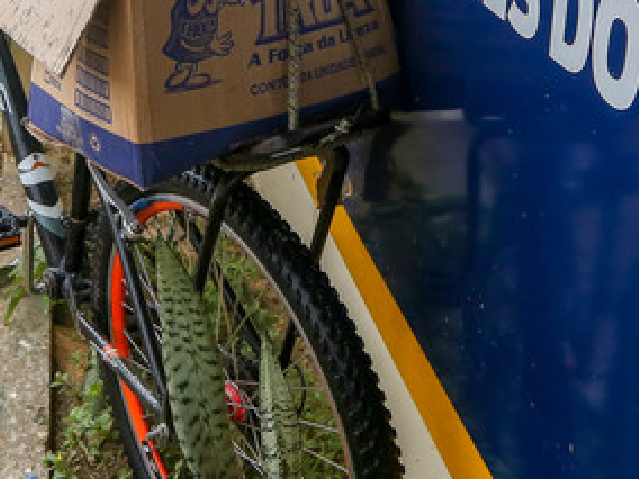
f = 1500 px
<question>How far back from the lens is the bicycle?</question>
<answer>6 feet</answer>
<question>Can you tell me whether the bicycle rear wheel near (x=320, y=392) or the cardboard box near (x=192, y=43) is closer to the camera?</question>
<answer>the cardboard box</answer>
